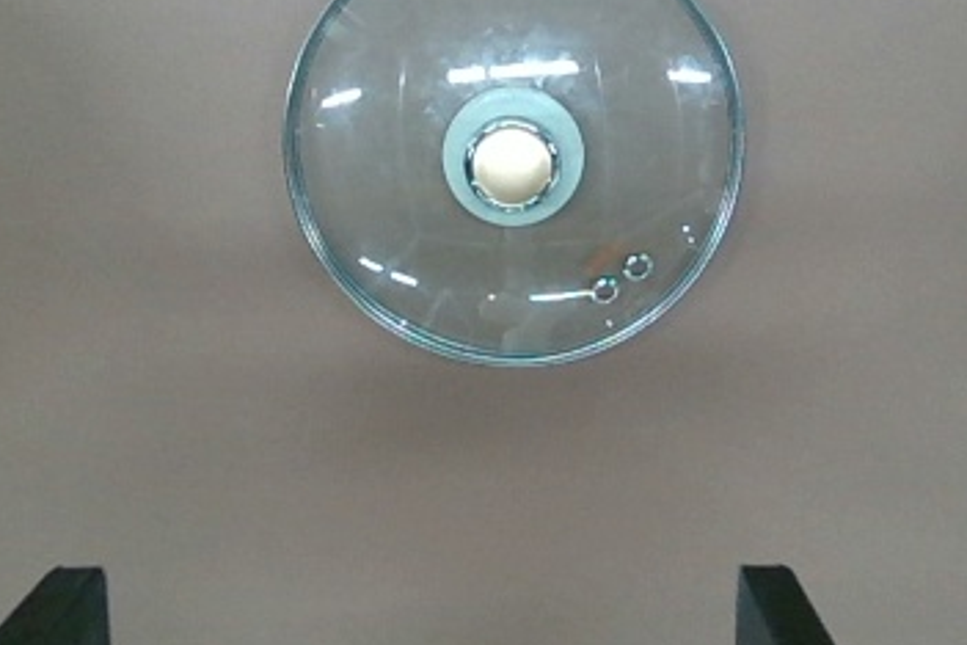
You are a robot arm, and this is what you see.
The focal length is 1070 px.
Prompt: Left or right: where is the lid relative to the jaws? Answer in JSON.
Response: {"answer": "right"}

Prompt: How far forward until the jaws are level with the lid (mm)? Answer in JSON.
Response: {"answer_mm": 355}

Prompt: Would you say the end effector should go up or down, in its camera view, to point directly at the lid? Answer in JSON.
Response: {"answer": "up"}

